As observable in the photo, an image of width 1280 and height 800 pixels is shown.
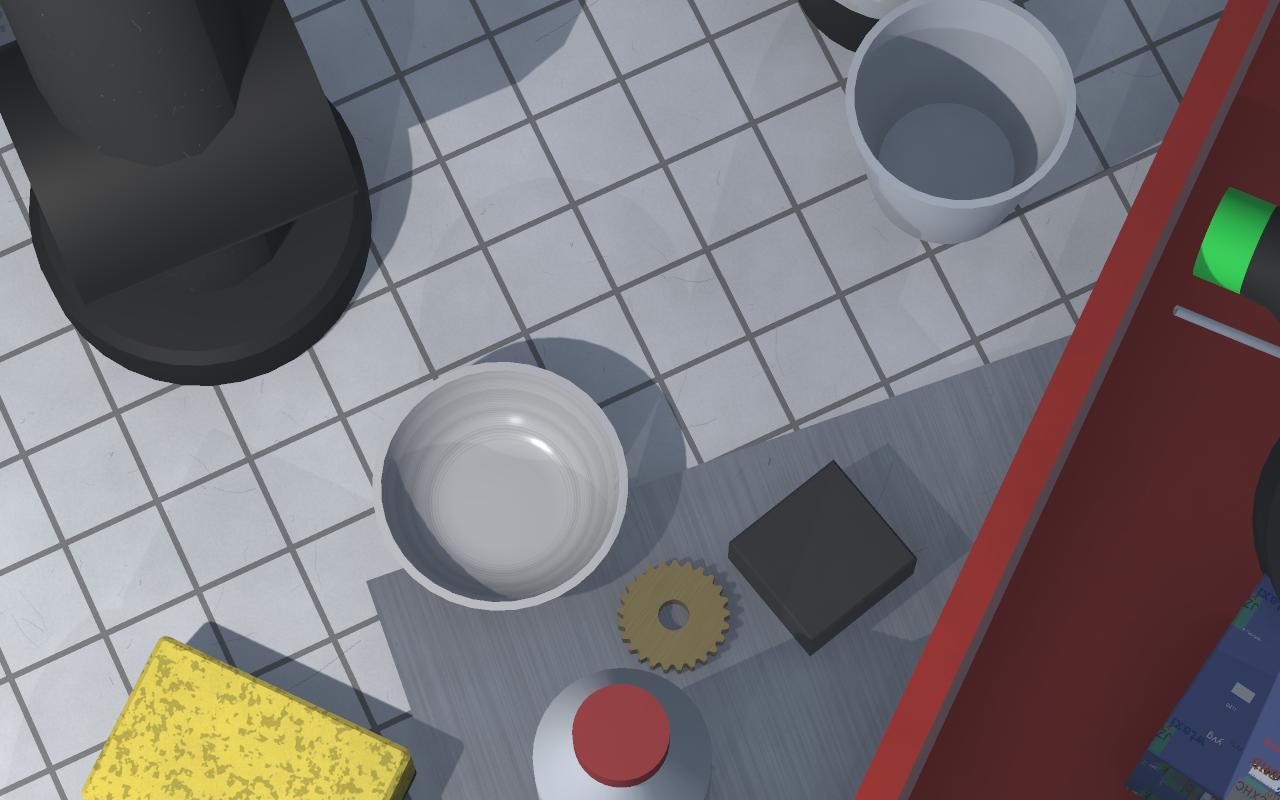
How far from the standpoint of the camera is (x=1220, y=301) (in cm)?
143.7

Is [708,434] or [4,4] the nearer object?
[4,4]

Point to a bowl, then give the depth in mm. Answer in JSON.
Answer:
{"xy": [500, 486], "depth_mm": 1418}

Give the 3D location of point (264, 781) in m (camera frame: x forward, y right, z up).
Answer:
(1.361, -0.124, -0.126)

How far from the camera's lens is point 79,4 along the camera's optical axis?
1.22 m

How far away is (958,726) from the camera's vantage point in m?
1.40

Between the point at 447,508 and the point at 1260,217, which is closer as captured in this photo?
the point at 1260,217

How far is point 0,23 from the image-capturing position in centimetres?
210.9

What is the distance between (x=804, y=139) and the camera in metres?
1.46

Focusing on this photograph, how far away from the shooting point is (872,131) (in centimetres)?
142.8

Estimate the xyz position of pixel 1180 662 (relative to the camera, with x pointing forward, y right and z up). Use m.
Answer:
(1.404, 0.185, -0.090)

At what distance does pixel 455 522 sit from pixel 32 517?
0.15 m

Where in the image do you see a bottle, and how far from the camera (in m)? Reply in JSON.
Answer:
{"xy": [622, 741], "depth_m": 1.257}

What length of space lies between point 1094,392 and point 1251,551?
0.09 metres

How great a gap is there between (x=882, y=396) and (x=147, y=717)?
0.28m

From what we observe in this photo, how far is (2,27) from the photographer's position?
2108mm

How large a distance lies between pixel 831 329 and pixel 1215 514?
0.15m

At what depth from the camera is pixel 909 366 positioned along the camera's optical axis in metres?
1.43

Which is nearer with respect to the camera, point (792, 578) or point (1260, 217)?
point (1260, 217)
